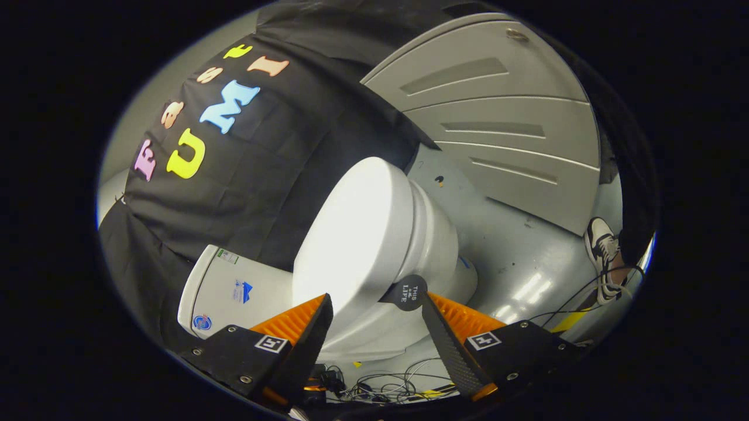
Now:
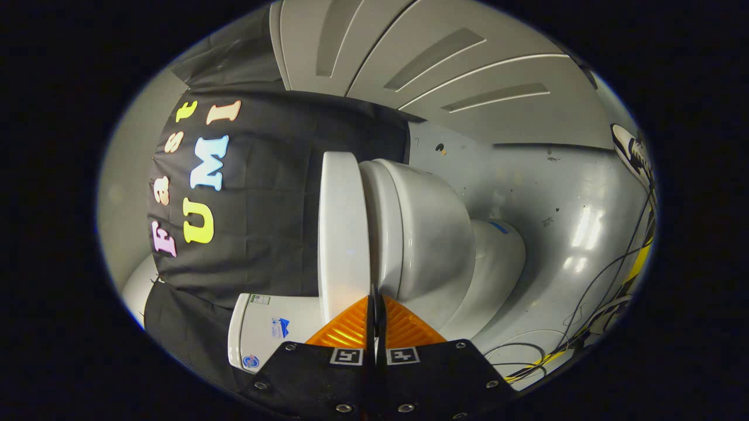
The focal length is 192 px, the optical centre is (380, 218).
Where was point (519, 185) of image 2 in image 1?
[492, 233]
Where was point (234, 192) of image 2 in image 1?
[237, 141]
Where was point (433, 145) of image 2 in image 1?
[434, 174]
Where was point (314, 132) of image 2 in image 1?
[337, 118]
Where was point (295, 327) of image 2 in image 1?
[256, 296]
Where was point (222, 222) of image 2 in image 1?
[210, 164]
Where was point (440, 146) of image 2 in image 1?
[440, 178]
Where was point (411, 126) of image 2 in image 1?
[422, 147]
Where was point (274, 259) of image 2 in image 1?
[242, 219]
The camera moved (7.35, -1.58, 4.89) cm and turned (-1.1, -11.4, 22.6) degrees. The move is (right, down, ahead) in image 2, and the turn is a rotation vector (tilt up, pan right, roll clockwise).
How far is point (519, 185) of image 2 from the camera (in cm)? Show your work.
Match in image 1: (492, 233)
Lens distortion: too large to triangulate
Depth by eye ≈ 39.0 cm
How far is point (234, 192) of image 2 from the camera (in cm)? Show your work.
Match in image 1: (237, 141)
Lens distortion: too large to triangulate
Depth by eye ≈ 81.9 cm
